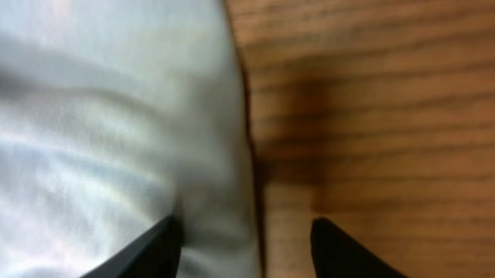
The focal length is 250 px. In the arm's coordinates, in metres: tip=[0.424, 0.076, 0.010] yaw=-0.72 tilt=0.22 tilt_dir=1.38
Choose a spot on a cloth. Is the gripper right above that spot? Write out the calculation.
Cloth: at (124, 150)
Going straight down, the gripper lands at: (245, 223)
Gap right in the image: about -0.046 m
Gap up in the image: about 0.029 m
Image right, in the arm's axes = (cos(yaw), sin(yaw)) = (cos(-0.72), sin(-0.72)) = (0.752, -0.659)
Image up, in the arm's axes = (-sin(yaw), cos(yaw)) = (0.659, 0.752)
Move = gap right * image right + gap up * image up = -0.046 * (0.752, -0.659) + 0.029 * (0.659, 0.752) = (-0.015, 0.052) m
Target = tip + move = (0.424, 0.076) + (-0.015, 0.052) = (0.409, 0.128) m
Length of the move = sqrt((-0.015)^2 + 0.052^2) = 0.054 m
Lined up (within 0.02 m)? 0.054 >= 0.02, so no
